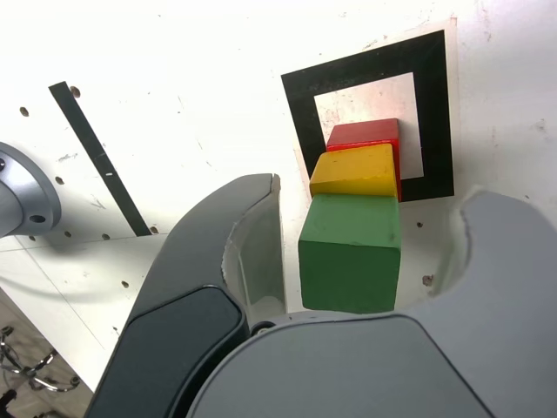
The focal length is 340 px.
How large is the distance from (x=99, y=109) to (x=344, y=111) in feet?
0.64

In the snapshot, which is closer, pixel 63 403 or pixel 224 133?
pixel 224 133

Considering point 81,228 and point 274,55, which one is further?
point 81,228

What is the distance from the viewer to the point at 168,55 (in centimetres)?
23.3

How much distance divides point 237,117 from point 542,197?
211 millimetres

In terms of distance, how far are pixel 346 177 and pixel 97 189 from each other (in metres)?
0.26

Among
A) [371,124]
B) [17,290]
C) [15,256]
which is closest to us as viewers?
[371,124]

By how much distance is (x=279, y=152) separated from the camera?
0.25 m

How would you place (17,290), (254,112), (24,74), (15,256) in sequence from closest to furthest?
(254,112), (24,74), (15,256), (17,290)

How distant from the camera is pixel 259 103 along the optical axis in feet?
0.77

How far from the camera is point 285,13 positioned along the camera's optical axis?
0.662ft

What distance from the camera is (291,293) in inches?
12.68

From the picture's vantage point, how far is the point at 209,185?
11.13 inches

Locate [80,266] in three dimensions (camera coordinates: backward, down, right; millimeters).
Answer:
(-392, 66, -227)

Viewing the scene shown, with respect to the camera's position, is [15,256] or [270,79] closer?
[270,79]

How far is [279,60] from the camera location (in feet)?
0.71

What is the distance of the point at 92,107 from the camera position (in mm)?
272

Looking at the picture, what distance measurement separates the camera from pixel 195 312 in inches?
2.74

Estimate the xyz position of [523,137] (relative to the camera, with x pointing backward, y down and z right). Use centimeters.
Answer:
(-20.3, -4.4, 15.0)

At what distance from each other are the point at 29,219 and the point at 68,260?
77 millimetres

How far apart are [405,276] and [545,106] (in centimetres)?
15.1

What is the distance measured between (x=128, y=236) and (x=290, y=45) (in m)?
0.24

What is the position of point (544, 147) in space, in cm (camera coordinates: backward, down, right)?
(-20.4, -3.7, 16.3)
